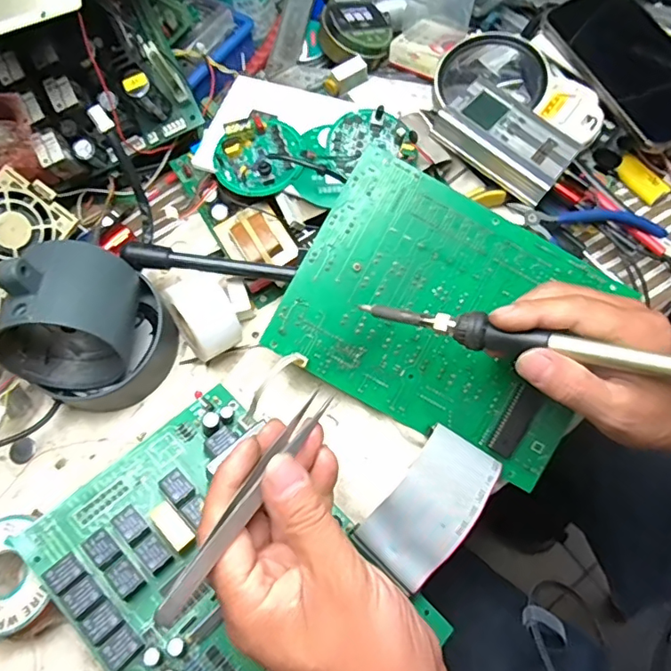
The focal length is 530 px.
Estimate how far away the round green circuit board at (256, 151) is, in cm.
41.4
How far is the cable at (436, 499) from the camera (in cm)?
33.7
